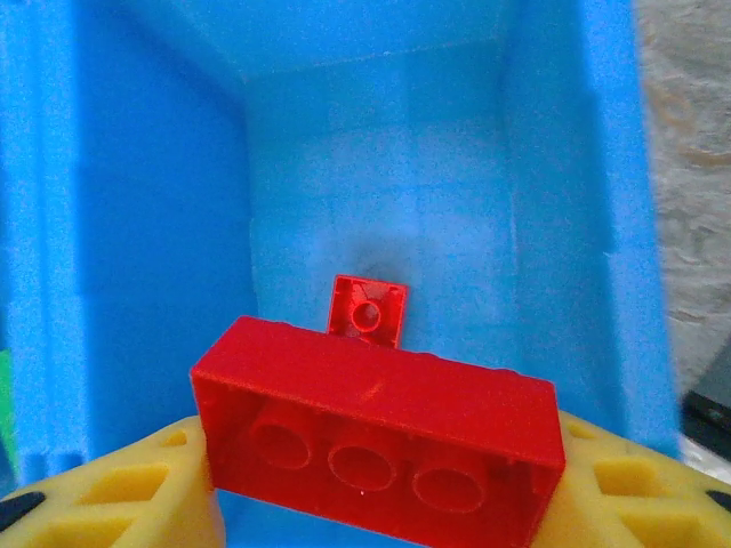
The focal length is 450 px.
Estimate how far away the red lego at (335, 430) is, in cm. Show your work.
Physical size ≈ 6.0 cm
Edge pixels: (196, 401), (558, 477)
Size in pixels = sqrt((558 - 196)^2 + (477 - 401)^2) = 370 px
Distance = focal length * physical size / size in pixels = 450 * 6.0 / 370 = 7.3 cm
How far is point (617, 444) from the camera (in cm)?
7.7
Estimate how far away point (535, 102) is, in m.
0.153
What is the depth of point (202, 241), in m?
0.178
